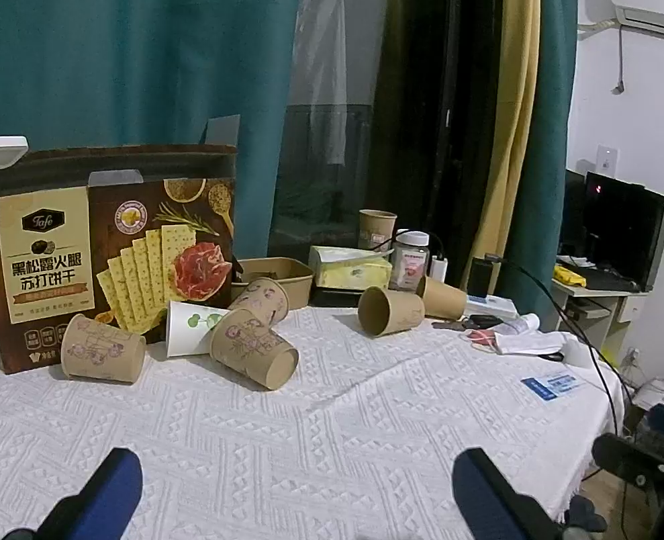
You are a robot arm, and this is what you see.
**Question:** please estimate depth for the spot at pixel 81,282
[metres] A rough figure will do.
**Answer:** 0.42 metres

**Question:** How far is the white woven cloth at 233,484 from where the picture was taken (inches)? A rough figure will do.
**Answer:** 12 inches

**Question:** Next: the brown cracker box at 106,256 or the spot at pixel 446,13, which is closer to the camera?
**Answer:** the brown cracker box at 106,256

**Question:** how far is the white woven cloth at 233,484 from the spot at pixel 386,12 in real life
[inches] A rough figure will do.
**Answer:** 60 inches

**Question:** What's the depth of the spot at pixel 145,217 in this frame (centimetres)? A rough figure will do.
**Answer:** 46 centimetres

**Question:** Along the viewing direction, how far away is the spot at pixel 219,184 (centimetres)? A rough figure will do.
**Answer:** 52 centimetres

